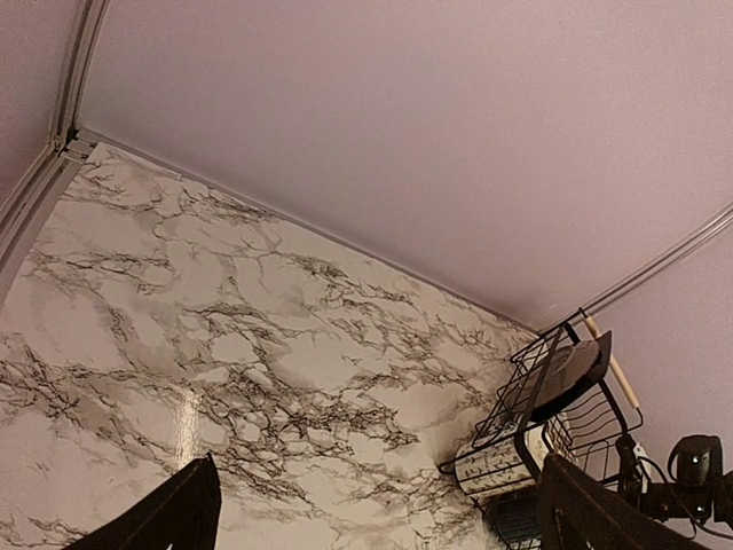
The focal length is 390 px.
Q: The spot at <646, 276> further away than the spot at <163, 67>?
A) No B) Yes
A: B
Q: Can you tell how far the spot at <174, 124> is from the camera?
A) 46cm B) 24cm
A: A
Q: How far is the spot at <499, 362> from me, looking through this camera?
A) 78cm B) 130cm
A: A
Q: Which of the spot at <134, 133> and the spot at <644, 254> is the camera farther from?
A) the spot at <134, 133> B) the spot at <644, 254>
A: B
